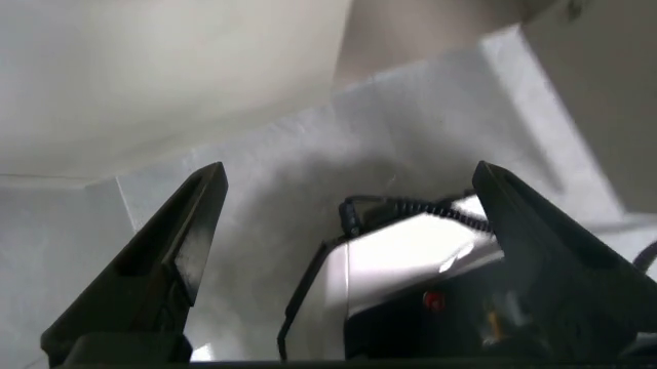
- delta depth point 241,310 vs point 285,350?
- 199 millimetres
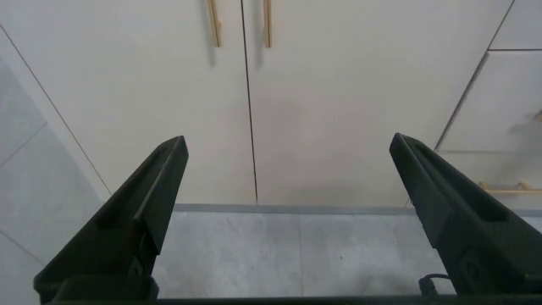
- delta depth point 533,205 vs point 9,180?
- 234 millimetres
